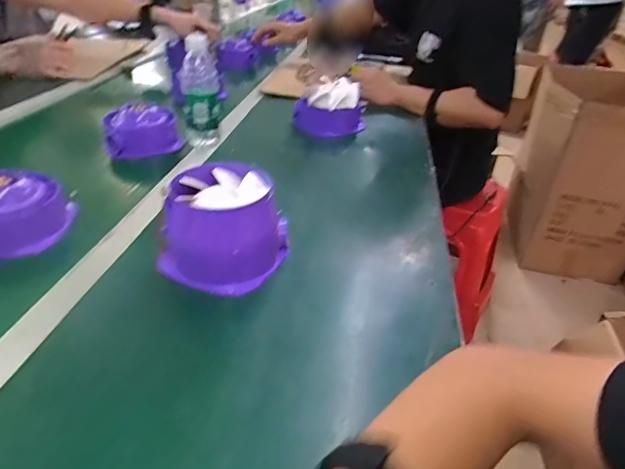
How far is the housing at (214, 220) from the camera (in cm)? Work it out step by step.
Edges: (222, 161), (222, 296)
Actual size ≈ 15.6 cm
Size in the image = 296 - 161 = 135 px
Focal length ≈ 440 px
Distance from the camera = focal length × actual size / size in the image = 440 × 15.6 / 135 = 50.8 cm
